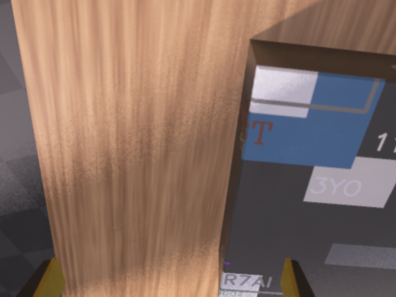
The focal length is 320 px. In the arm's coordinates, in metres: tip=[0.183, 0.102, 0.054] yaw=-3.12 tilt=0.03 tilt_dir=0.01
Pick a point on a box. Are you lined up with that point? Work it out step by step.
Box: pixel (357, 175)
Spot straight below the gripper: (191, 160)
Offset right in the picture ≈ 0.065 m
Offset up in the picture ≈ 0.020 m (measured parallel to the ground, though from here the point appears below the landing spot)
Picture right, in the arm's axes = (cos(yaw), sin(yaw)) = (cos(-3.12), sin(-3.12)) = (-1.000, -0.022)
Picture up, in the arm's axes = (-sin(yaw), cos(yaw)) = (0.022, -1.000)
Move = offset right × picture right + offset up × picture up = 0.065 × (-1.000, -0.022) + 0.020 × (0.022, -1.000) = (-0.065, -0.021) m
Target = tip + move = (0.183, 0.102) + (-0.065, -0.021) = (0.118, 0.081) m
Length of the move = √((-0.065)² + (-0.021)²) = 0.068 m
Lined up (within 0.02 m)? 0.068 ≥ 0.02, so no
